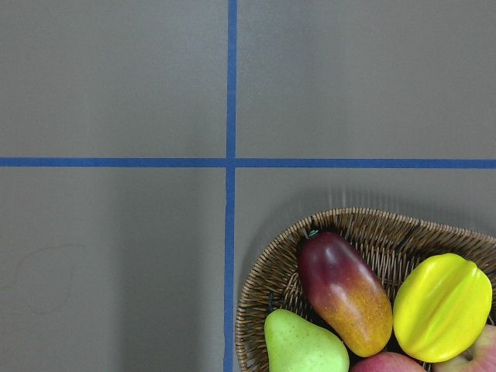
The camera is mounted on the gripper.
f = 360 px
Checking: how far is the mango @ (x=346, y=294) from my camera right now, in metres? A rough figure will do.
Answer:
The mango @ (x=346, y=294) sits about 0.32 metres away.
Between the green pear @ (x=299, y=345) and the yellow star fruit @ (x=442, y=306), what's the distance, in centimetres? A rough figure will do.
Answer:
Around 13 centimetres, point to point.
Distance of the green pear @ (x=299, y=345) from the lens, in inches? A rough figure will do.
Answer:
About 12 inches.
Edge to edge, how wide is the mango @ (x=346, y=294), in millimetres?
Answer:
62 millimetres wide.
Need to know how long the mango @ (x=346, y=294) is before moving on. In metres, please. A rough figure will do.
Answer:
My estimate is 0.12 metres.
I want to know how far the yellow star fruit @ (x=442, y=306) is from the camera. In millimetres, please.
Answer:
Approximately 316 millimetres.
